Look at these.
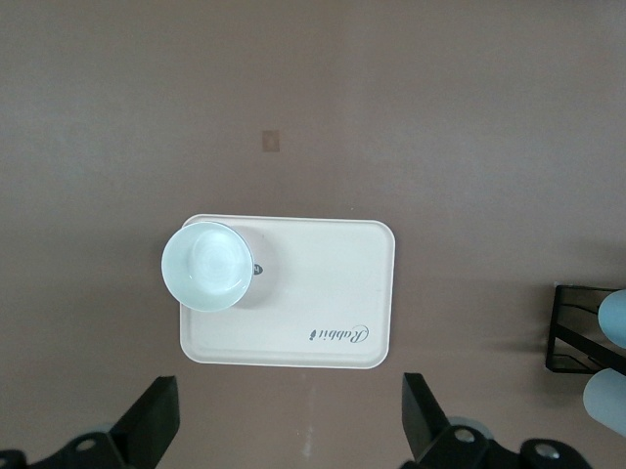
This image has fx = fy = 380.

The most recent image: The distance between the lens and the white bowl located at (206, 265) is 0.54 meters.
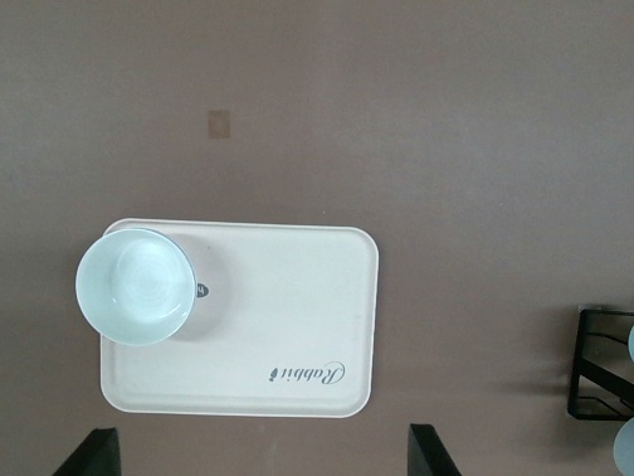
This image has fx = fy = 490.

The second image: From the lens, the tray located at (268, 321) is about 0.55 meters away.
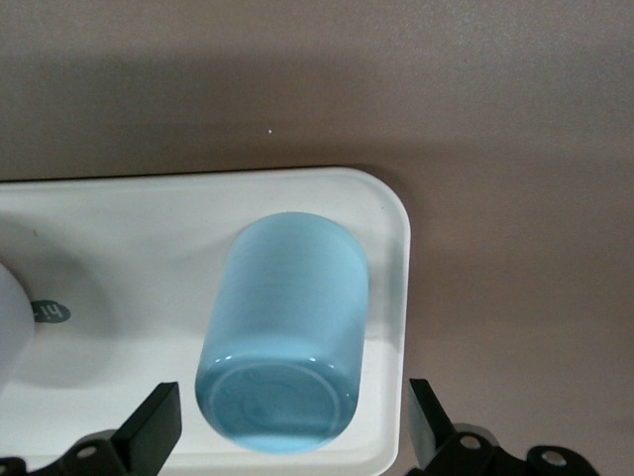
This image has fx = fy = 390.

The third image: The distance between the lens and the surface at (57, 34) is 0.16 meters.
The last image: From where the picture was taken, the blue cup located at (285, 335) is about 0.12 meters away.
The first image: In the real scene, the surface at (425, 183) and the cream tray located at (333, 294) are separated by 0.21 meters, point to point.
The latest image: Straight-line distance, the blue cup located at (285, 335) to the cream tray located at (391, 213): 0.09 meters.
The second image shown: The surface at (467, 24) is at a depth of 0.54 meters.
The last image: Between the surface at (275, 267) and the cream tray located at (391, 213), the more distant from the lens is the cream tray located at (391, 213).
